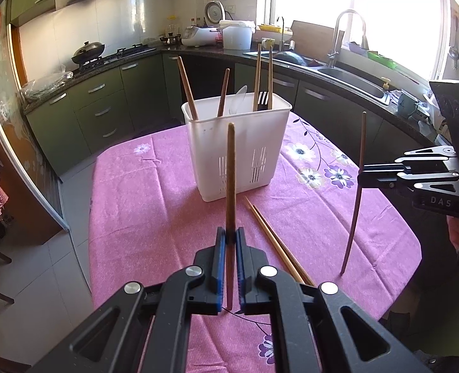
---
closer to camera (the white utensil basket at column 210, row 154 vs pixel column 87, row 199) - the white utensil basket at column 210, row 154
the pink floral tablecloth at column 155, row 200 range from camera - 331 millimetres
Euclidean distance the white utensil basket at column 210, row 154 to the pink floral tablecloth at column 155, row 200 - 148 millimetres
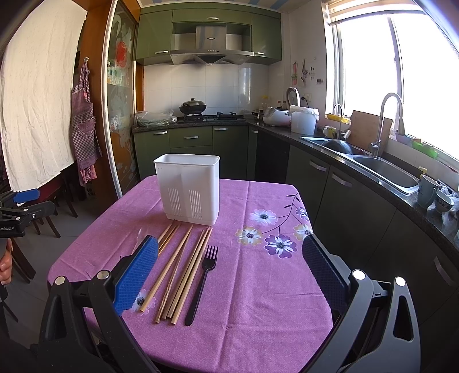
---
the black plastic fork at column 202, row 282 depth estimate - 273 millimetres
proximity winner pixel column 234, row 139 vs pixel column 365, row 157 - pixel column 365, row 157
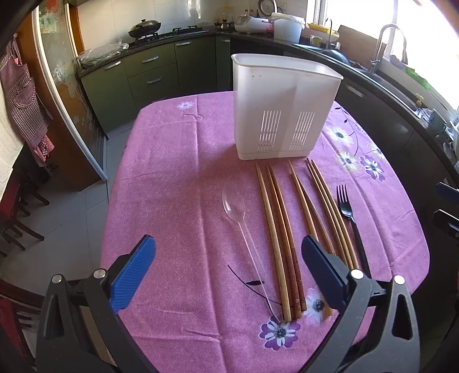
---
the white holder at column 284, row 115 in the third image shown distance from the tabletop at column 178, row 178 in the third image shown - 180 millimetres
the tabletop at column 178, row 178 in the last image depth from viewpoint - 265 millimetres
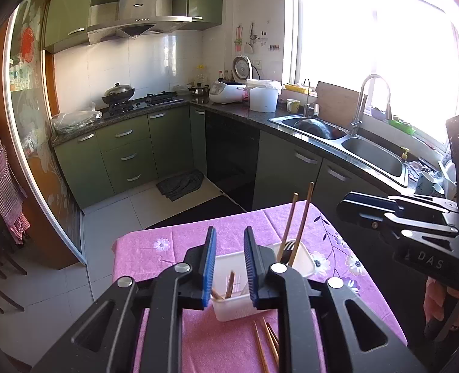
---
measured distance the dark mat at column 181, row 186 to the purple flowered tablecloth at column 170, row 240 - 1412 millimetres
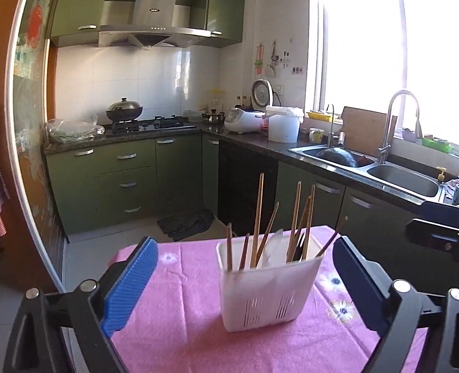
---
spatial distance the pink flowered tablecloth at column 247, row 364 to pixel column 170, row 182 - 1677 millimetres
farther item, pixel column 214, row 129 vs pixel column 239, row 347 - pixel column 214, row 129
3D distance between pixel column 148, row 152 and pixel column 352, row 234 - 1458 millimetres
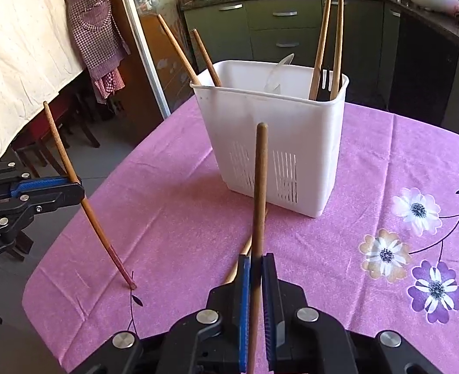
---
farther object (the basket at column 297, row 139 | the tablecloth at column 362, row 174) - the tablecloth
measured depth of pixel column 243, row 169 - 302 millimetres
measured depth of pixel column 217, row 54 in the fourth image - 1648 millimetres
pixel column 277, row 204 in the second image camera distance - 504 millimetres
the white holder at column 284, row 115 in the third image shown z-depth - 210 millimetres
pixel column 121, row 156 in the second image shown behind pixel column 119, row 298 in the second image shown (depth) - 1336 millimetres
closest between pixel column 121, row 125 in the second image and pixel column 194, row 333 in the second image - pixel column 194, row 333 in the second image
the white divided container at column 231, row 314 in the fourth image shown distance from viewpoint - 242 millimetres
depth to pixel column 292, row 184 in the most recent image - 273 millimetres
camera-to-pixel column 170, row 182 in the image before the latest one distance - 1832 millimetres
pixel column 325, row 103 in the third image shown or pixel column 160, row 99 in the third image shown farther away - pixel column 160, row 99 in the third image shown
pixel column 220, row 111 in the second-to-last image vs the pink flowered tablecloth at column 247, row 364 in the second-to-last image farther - pixel column 220, row 111 in the second-to-last image
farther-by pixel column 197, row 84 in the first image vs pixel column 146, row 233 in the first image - 988 millimetres
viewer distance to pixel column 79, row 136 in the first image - 1247 millimetres
